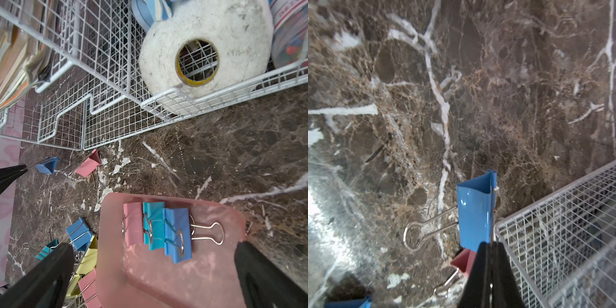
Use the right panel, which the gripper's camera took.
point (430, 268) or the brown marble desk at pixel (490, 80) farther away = Point (430, 268).
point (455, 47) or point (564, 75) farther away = Point (564, 75).
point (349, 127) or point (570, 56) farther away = Point (570, 56).
